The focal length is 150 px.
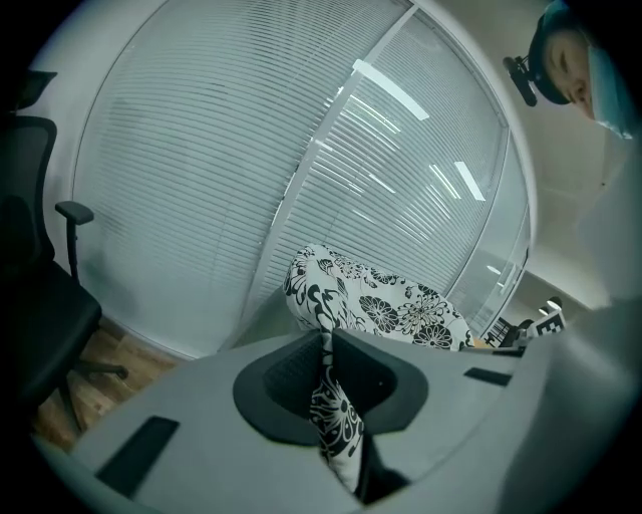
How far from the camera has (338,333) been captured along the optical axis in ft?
0.31

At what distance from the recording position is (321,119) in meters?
0.31

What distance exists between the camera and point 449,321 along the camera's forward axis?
21.9 centimetres

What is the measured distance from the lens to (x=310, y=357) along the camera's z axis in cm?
8.5

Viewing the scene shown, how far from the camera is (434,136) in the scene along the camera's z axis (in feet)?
1.05

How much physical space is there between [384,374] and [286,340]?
0.193 feet

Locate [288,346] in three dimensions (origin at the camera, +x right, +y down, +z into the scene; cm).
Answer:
(-1.9, 5.2, 7.7)

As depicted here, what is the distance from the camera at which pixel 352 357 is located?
2.99 inches

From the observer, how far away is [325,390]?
90mm

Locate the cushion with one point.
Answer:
(376, 301)

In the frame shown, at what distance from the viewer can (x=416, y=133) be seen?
326 millimetres

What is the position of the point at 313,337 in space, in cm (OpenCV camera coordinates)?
(-0.5, 5.4, 9.2)

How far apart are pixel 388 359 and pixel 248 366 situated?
64mm
